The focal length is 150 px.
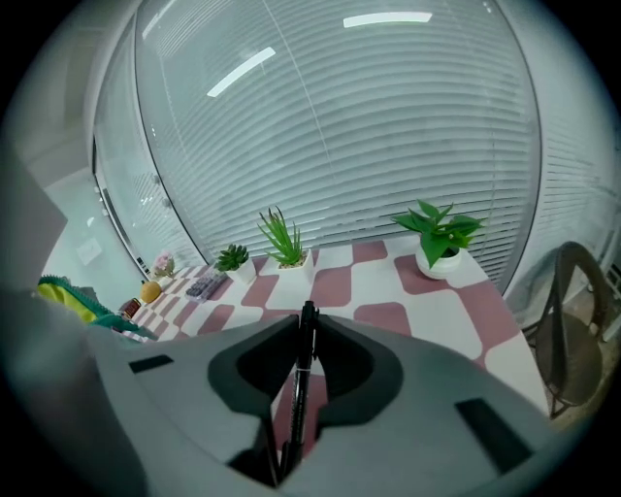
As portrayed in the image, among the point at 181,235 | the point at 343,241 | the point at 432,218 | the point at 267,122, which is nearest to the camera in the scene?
the point at 432,218

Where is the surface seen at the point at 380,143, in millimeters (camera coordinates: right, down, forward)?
(125, -186, 220)

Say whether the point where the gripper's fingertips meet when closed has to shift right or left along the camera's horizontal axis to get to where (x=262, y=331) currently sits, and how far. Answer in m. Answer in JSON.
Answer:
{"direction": "left", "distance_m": 0.022}

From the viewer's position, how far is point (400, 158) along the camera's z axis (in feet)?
0.74

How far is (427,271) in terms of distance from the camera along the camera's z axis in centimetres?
15.9

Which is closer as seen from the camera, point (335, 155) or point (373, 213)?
point (335, 155)

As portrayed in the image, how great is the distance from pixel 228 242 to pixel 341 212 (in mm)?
373

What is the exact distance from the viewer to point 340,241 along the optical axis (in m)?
0.35

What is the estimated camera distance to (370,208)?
29.3cm

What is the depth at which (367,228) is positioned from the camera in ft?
1.04

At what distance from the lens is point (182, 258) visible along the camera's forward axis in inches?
22.38

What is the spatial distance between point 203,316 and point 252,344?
0.932ft

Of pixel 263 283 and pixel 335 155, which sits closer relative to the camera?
pixel 335 155

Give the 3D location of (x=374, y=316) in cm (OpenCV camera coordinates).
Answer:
(7.5, 8.5, 15.8)

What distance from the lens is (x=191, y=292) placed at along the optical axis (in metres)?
0.29

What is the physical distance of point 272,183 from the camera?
0.31 m

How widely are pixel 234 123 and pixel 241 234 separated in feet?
0.97

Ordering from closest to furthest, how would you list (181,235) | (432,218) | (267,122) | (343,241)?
(432,218), (267,122), (343,241), (181,235)

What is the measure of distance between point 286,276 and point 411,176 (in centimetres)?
29.7

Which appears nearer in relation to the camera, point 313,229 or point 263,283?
point 263,283

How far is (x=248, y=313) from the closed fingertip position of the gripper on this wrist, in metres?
0.17

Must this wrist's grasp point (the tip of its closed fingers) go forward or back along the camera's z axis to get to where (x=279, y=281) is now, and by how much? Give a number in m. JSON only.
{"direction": "forward", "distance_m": 0.170}

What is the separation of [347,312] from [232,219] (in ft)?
1.28

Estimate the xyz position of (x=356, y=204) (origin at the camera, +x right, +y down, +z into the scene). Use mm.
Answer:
(95, -88, 296)

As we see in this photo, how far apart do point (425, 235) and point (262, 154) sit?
0.33 m

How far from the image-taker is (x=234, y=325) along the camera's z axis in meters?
0.21

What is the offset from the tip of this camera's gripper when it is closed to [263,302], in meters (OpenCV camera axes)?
(-0.077, 0.046, 0.135)
